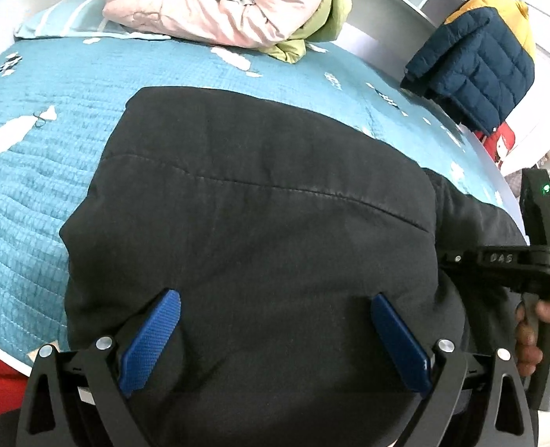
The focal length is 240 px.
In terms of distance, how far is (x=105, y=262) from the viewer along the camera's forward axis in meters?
0.10

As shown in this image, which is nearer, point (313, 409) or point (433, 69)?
point (313, 409)

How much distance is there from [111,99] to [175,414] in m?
0.32

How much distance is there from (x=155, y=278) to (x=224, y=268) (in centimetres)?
3.6

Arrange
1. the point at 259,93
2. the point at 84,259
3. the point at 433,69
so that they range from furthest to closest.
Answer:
the point at 433,69 → the point at 259,93 → the point at 84,259

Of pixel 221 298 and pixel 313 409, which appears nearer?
pixel 313 409

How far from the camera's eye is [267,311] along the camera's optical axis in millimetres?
114

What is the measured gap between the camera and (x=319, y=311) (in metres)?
0.12

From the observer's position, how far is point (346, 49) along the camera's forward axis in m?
0.88

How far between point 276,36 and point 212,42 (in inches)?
5.19

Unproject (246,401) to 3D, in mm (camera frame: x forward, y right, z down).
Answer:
(85, -13, 79)

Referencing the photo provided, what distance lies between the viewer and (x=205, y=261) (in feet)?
0.39

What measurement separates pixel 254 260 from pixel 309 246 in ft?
0.10

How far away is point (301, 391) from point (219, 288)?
0.07m

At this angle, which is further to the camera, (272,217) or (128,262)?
(272,217)

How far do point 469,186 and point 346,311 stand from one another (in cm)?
77.3

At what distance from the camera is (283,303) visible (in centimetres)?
11.8

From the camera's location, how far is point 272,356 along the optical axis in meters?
0.10

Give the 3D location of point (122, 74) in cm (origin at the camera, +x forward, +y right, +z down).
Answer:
(24.9, -22.5, -22.1)

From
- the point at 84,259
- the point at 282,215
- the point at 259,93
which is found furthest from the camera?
the point at 259,93

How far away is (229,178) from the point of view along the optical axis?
14.0cm

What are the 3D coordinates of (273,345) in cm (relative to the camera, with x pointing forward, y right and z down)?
(10.5, -0.1, 5.8)

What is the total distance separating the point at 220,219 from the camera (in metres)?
0.13
